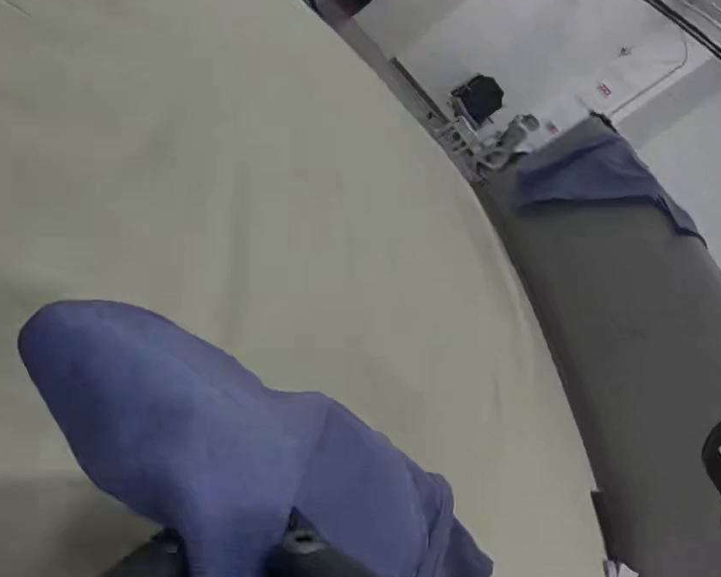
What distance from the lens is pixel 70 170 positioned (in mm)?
218

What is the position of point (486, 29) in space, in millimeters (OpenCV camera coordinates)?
(2151, -3950, 6981)

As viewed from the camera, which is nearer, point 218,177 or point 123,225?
point 123,225

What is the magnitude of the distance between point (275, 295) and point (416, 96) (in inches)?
301.98

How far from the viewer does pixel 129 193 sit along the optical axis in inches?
9.80

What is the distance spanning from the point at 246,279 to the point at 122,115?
0.445ft

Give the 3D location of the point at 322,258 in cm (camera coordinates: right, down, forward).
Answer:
(-3.1, -2.5, 41.0)

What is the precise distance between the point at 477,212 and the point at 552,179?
0.967ft

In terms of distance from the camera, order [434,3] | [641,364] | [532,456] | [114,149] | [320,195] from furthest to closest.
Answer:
1. [434,3]
2. [641,364]
3. [532,456]
4. [320,195]
5. [114,149]

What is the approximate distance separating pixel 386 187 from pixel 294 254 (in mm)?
354

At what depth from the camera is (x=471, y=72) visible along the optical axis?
24.672 ft

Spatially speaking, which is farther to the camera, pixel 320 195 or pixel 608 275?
pixel 608 275

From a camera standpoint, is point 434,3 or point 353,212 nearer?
point 353,212

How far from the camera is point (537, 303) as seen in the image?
134.7 cm

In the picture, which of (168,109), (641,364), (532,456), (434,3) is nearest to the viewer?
(168,109)

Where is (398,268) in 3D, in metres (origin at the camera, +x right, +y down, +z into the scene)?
(0.043, -0.022, 0.553)

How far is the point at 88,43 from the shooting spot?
0.28m

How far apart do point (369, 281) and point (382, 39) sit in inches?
293.70

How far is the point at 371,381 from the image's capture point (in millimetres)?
375

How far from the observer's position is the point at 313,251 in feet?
1.31

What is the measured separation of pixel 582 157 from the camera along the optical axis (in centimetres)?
142.4

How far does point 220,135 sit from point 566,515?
74.3 centimetres

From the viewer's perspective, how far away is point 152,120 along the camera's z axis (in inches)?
11.95
